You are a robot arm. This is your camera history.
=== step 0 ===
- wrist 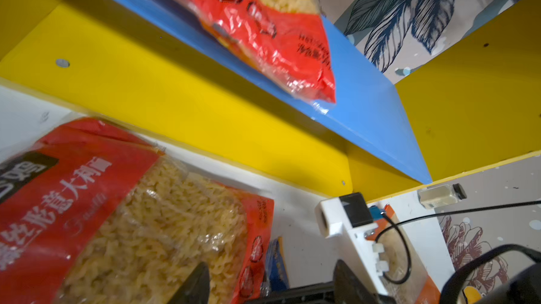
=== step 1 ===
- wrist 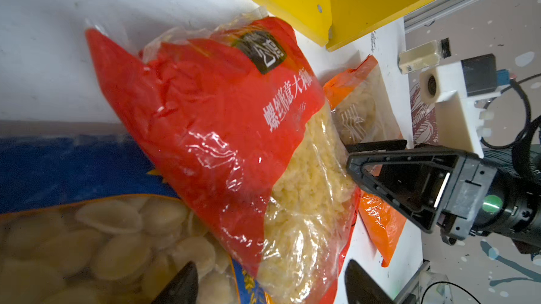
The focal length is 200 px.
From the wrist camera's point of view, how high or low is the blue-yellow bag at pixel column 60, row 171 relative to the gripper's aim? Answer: 4.8 cm up in the wrist view.
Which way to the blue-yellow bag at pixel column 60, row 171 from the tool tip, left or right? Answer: Left, that's it.
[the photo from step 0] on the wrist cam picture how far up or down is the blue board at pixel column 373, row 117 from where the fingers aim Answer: Approximately 0.8 cm up.
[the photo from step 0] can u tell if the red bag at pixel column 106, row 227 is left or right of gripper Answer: Going by the photo, left.
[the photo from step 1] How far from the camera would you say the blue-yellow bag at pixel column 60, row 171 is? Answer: Looks like 7.6 cm.
